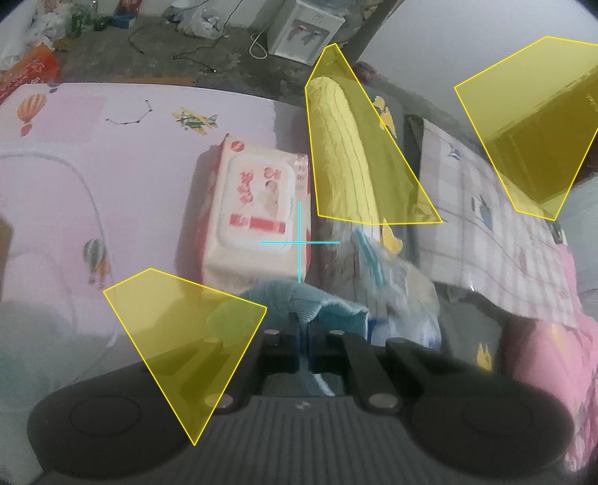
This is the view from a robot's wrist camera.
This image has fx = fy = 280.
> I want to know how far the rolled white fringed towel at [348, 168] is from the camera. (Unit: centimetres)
31.1 centimetres
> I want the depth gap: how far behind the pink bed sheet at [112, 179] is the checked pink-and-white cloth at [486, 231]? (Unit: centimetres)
14.7 centimetres
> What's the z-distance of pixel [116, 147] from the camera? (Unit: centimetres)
27.7 centimetres
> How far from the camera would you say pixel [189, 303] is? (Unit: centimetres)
27.4 centimetres
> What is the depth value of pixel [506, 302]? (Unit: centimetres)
42.6 centimetres
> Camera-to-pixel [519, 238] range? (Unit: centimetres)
50.8 centimetres
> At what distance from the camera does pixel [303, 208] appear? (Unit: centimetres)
30.6 centimetres
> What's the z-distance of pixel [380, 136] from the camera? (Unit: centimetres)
36.8 centimetres
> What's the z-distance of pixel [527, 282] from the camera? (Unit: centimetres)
48.3 centimetres
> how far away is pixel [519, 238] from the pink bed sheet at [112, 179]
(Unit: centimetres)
76.2 centimetres
